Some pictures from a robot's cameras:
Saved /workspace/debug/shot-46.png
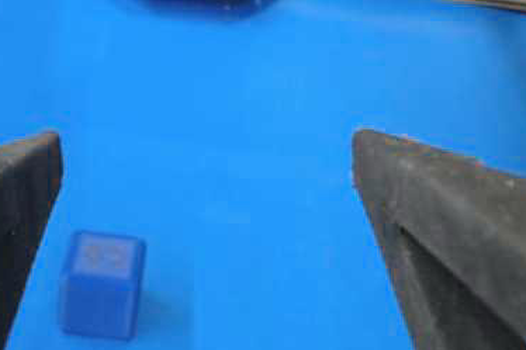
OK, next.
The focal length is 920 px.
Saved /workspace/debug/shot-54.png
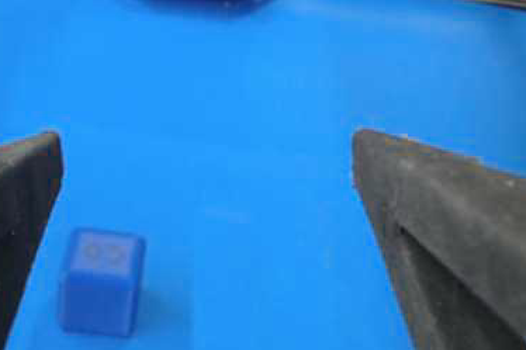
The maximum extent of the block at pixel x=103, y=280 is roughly 0.05 metres.
